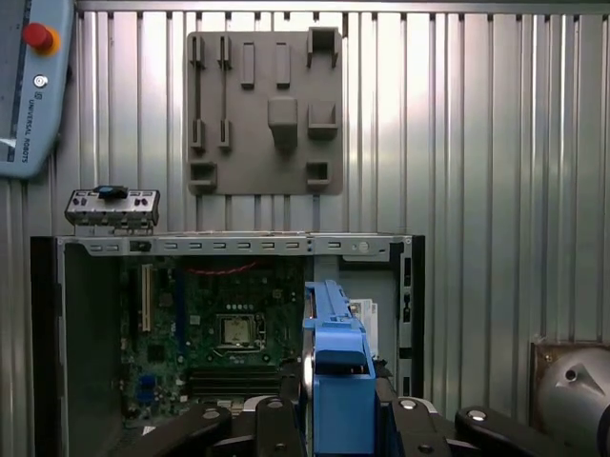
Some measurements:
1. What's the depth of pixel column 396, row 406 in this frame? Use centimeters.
11 centimeters.
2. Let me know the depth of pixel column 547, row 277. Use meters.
0.52 meters.
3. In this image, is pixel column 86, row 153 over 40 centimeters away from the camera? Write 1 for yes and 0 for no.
1
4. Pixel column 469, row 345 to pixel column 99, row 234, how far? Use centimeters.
49 centimeters.
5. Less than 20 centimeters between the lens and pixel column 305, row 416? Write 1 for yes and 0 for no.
1
